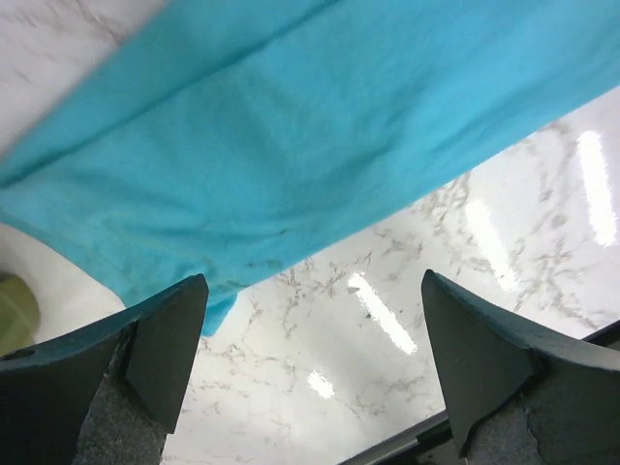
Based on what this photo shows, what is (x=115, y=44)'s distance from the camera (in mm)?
180

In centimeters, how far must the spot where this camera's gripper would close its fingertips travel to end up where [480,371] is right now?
7.1

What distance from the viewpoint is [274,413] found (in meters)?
0.357

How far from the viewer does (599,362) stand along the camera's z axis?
0.063 meters

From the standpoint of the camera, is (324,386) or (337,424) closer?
(324,386)

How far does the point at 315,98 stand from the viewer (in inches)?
7.99

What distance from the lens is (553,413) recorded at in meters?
0.067

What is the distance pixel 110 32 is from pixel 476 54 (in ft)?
0.607

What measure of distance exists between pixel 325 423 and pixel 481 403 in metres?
0.323

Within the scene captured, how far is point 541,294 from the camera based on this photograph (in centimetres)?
33.2

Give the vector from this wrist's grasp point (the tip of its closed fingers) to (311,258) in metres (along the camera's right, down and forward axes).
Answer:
(-0.001, -0.002, 0.119)

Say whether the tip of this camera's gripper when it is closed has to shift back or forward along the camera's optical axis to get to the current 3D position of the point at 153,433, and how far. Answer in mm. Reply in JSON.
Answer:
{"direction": "back", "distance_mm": 48}

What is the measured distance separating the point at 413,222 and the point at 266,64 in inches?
5.61

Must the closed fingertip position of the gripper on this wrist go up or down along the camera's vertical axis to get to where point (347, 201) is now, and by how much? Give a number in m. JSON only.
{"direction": "up", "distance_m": 0.039}

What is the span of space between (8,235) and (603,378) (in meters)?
0.279

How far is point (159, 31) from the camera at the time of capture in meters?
0.178

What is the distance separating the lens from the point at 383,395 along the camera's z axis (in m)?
0.372

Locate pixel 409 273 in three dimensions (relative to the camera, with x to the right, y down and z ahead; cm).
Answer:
(7.2, 3.0, 29.1)

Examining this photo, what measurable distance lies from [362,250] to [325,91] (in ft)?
0.379

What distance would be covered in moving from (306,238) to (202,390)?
0.177 metres

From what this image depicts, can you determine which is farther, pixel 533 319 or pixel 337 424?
pixel 337 424

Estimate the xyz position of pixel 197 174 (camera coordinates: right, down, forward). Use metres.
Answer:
(-0.067, -0.034, 0.215)

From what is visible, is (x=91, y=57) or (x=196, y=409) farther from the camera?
(x=196, y=409)

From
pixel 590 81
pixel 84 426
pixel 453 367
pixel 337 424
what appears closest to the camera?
pixel 84 426

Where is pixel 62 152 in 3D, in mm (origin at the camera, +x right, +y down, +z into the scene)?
(-134, -43, 199)

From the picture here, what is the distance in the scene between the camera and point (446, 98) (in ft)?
0.698

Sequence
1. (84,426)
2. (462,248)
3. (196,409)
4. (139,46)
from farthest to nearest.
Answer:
1. (196,409)
2. (462,248)
3. (139,46)
4. (84,426)
